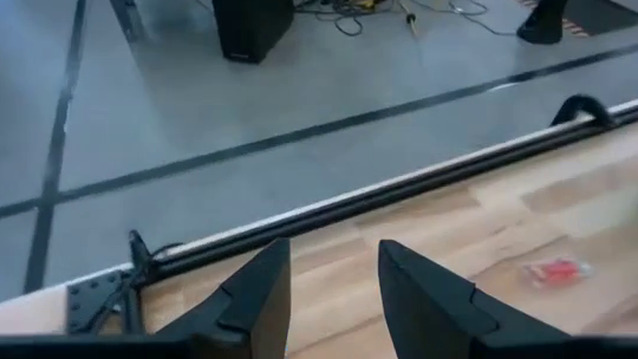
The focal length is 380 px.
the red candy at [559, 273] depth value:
17.9 inches
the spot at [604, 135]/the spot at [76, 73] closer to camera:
the spot at [604, 135]
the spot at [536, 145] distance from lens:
23.2 inches
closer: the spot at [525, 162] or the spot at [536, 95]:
the spot at [525, 162]
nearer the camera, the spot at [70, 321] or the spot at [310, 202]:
the spot at [70, 321]
